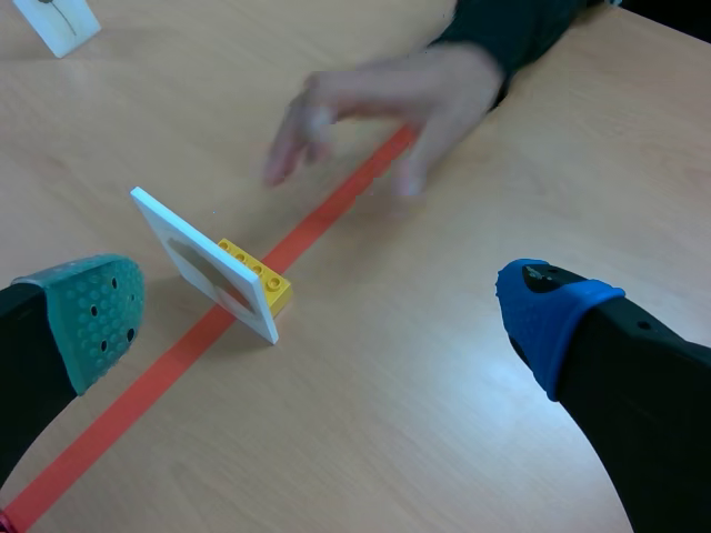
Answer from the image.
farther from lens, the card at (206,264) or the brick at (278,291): the brick
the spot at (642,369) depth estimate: 69 mm
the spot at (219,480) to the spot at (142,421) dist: 65 mm
